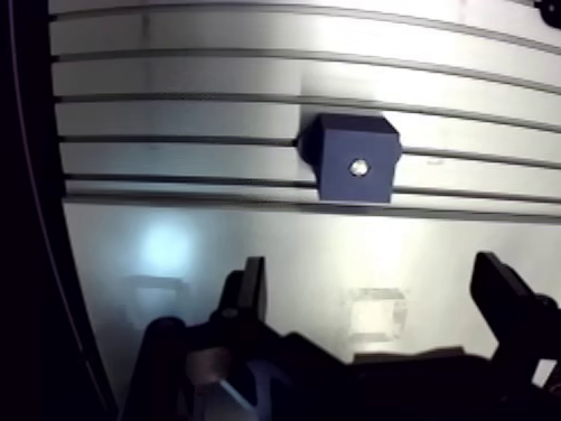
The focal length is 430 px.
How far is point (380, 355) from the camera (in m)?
0.62
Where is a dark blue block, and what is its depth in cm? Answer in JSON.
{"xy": [344, 139], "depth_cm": 40.8}
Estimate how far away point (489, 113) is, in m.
0.46
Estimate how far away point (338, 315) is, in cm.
58.0
